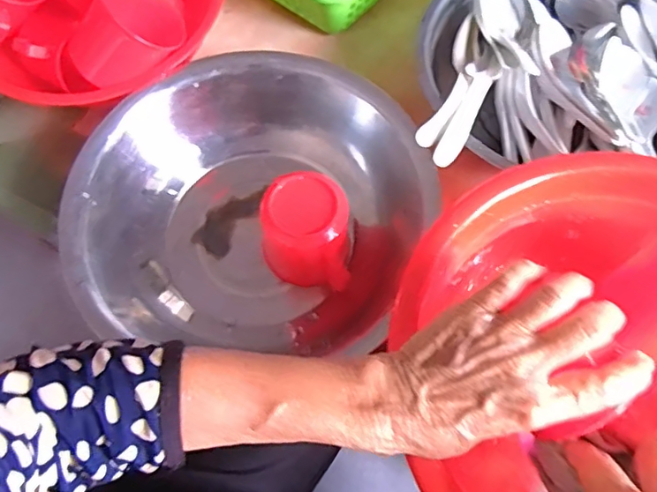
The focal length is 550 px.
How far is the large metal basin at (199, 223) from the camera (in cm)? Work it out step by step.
Endpoints: (58, 206), (441, 206)
True span ≈ 31.5 cm
Span in pixels = 441 - 58 = 383 px
Distance from the camera = focal length × true span / span in pixels = 550 × 31.5 / 383 = 45.2 cm
